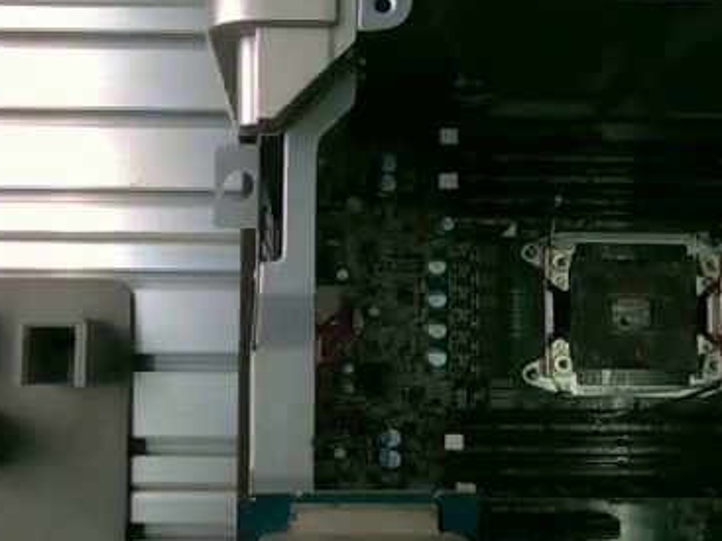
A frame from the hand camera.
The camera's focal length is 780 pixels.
**Can you tell me whether pixel (612, 24) or pixel (50, 237) is closer to the camera? Answer in a sentence.**
In the depth comparison of pixel (612, 24) and pixel (50, 237), the closer one is pixel (612, 24).

**Depth estimate for pixel (71, 4), please. (in centimeters) Answer in a sentence.**
Pixel (71, 4) sits 38 centimeters from the camera.

**How much distance separates the camera from pixel (663, 500)? (in centimeters) Answer in a sentence.**
In this image, the depth of pixel (663, 500) is roughly 36 centimeters.

**In the actual world, pixel (50, 237) is how far from pixel (703, 290)? (in centimeters) Tell me briefly.**
Straight-line distance, pixel (50, 237) to pixel (703, 290): 31 centimeters.

**Checking: how far is pixel (703, 290) from my camera right now? (in centimeters) Answer in a sentence.**
Relative to the camera, pixel (703, 290) sits at a depth of 37 centimeters.

